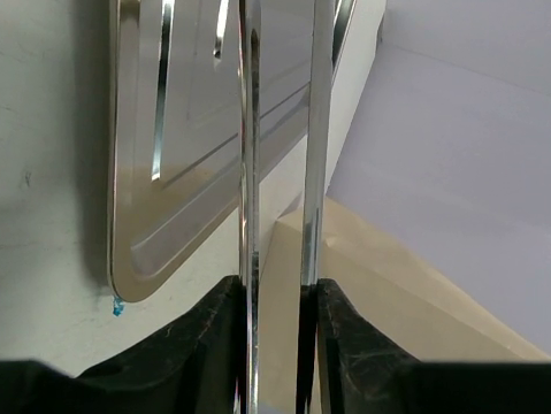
(1) What's the range from the camera to the surface at x=345, y=48 in inches?
Solution: Around 21.1 inches.
(2) What's the distance between the surface at x=12, y=75 and the surface at x=418, y=135 in inches?
Solution: Around 34.1 inches.
(3) How far into the scene is the surface at x=418, y=135, counting from the camera in inches?
Solution: Around 35.3 inches.
(4) Distance, the surface at x=204, y=411 to the surface at x=272, y=292 in inches?
Solution: Around 17.2 inches.
